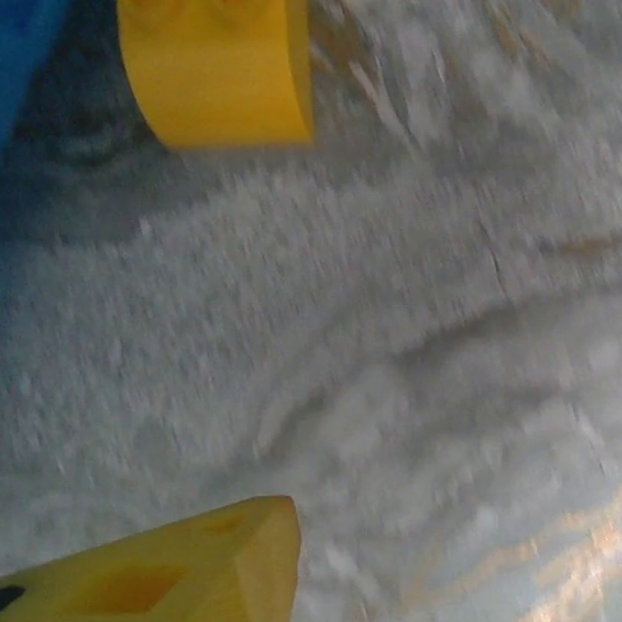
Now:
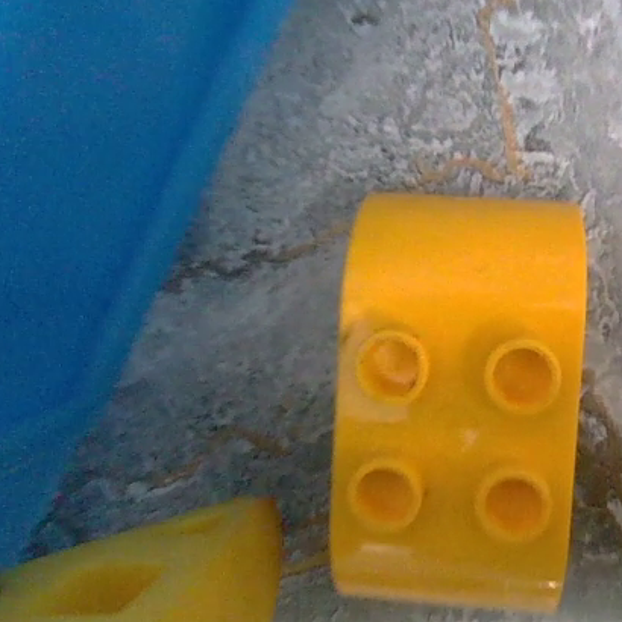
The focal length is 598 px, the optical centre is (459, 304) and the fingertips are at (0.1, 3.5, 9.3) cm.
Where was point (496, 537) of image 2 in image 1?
[226, 13]
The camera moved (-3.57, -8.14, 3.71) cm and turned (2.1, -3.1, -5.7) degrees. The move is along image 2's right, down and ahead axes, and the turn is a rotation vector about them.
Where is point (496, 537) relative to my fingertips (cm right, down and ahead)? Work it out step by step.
In image 1: (226, 13)
Lens distortion: small
Without the rotation = (226, 13) rotated by (-2.1, 3.1, 5.7) degrees = (294, 25)
Disparity in y = 25 − 537 = -512 px
Pixels from centre = 25 − 304 = -279 px
Depth = (focal length × move down − pixels from centre × move ahead) / disparity = (598 × (-8.14) − (-279) × 3.71) / (-512) = (-4867.72 − (-1035.09)) / (-512) = -3832.63 / (-512) = 7.5 cm
Right of the camera = (x − centre x) × depth / focal length = (496 − 459) × 7.5 / 598 = 0.5 cm
Down from the camera = (y − centre y) × depth / focal length = (537 − 304) × 7.5 / 598 = 2.9 cm
From the fingertips = (right, down, depth) − fingertips = (0.5, 2.9, 7.5) − (0.1, 3.5, 9.3) = (0.4, -0.6, -1.8) cm
Between the fingers? maybe
